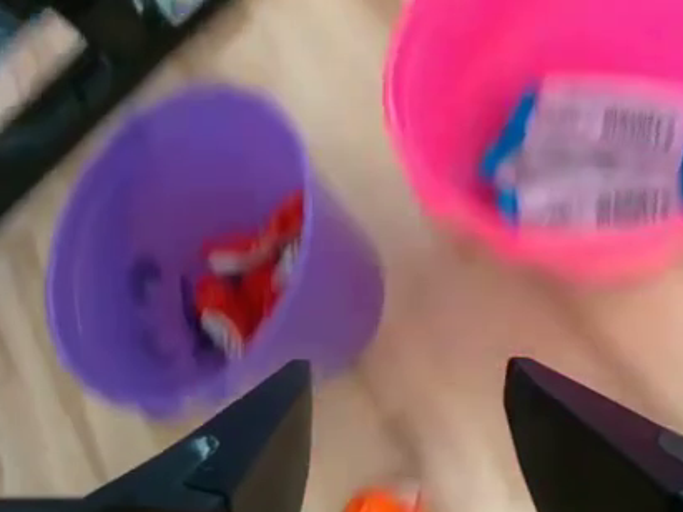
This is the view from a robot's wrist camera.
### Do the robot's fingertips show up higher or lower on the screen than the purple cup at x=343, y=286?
The robot's fingertips are lower in the image.

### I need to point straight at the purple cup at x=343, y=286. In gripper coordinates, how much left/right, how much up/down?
It's 2.4 cm left and 2.6 cm down in the gripper's frame.

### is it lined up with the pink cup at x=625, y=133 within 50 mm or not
No.

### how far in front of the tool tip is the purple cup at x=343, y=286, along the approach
The purple cup at x=343, y=286 is 13.5 cm ahead.

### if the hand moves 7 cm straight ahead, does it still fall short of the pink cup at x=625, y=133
Yes.

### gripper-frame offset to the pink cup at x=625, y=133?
The TCP reaches the pink cup at x=625, y=133 after a tool-frame translation of 10.9 cm right, 3.8 cm up and 16.8 cm forward.

